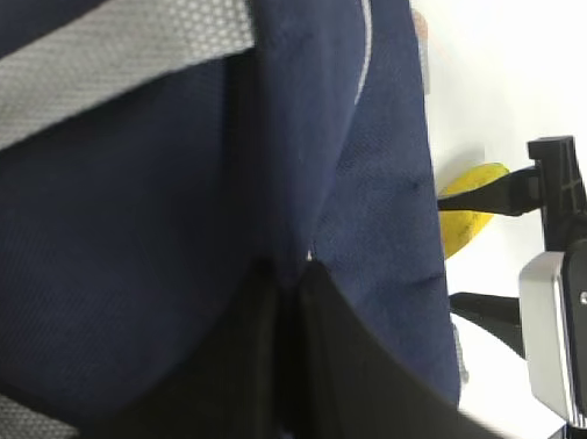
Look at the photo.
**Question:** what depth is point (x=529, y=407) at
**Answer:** 21.9 inches

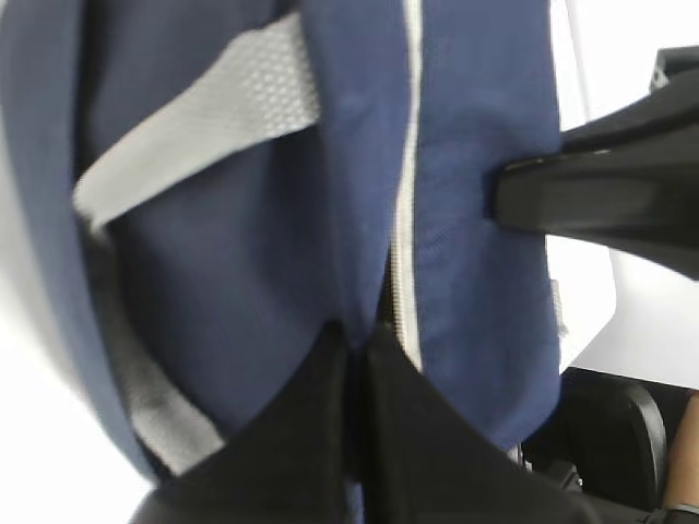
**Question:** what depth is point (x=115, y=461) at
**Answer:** 12.6 inches

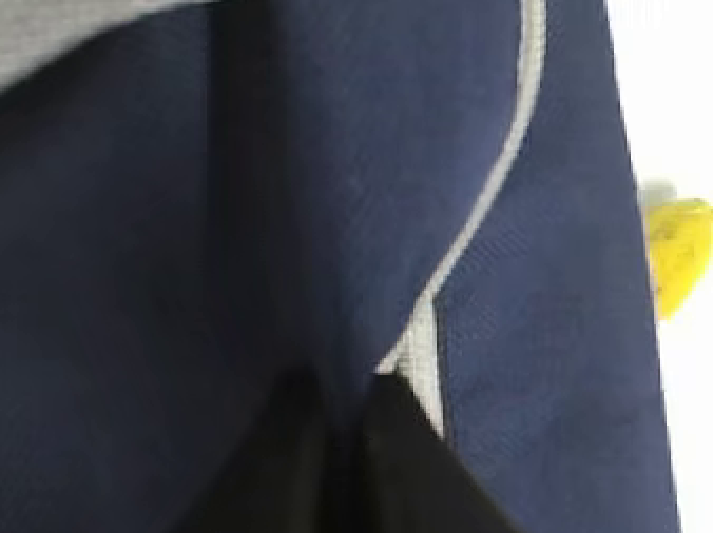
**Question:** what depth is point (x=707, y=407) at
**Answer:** 20.7 inches

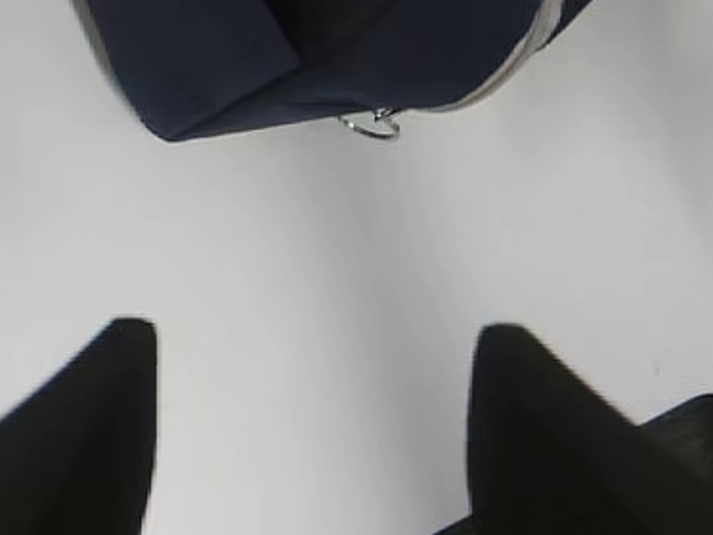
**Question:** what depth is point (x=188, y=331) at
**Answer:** 15.6 inches

